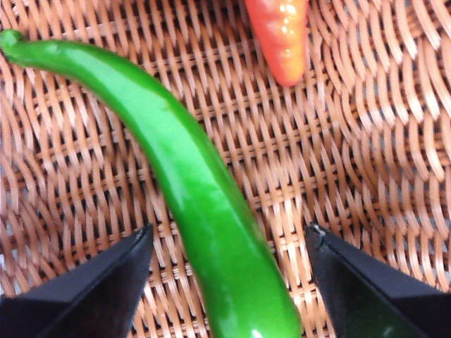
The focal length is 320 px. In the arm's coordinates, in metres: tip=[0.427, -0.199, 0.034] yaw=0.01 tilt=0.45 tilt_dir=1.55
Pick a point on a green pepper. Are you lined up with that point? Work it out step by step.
Green pepper: at (190, 183)
Going straight down, the gripper lands at: (230, 234)
Error right in the image ≈ -0.014 m
Error up in the image ≈ 0.020 m
Image right, in the arm's axes = (cos(yaw), sin(yaw)) = (cos(0.01), sin(0.01)) = (1.000, 0.010)
Image up, in the arm's axes = (-sin(yaw), cos(yaw)) = (-0.010, 1.000)
Move = error right × image right + error up × image up = -0.014 × (1.000, 0.010) + 0.020 × (-0.010, 1.000) = (-0.014, 0.020) m
New position = tip + move = (0.427, -0.199) + (-0.014, 0.020) = (0.413, -0.179) m
Length of the move = √((-0.014)² + 0.020²) = 0.024 m
Lined up (within 0.02 m)? 0.024 ≥ 0.02, so no
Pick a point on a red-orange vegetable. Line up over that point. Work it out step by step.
Red-orange vegetable: at (282, 35)
Going straight down, the gripper lands at: (230, 234)
Error right in the image ≈ 0.021 m
Error up in the image ≈ 0.079 m
Image right, in the arm's axes = (cos(yaw), sin(yaw)) = (cos(0.01), sin(0.01)) = (1.000, 0.010)
Image up, in the arm's axes = (-sin(yaw), cos(yaw)) = (-0.010, 1.000)
Move = error right × image right + error up × image up = 0.021 × (1.000, 0.010) + 0.079 × (-0.010, 1.000) = (0.020, 0.079) m
New position = tip + move = (0.427, -0.199) + (0.020, 0.079) = (0.447, -0.120) m
Length of the move = √(0.020² + 0.079²) = 0.081 m
Lined up before moving (within 0.02 m)? 0.081 ≥ 0.02, so no
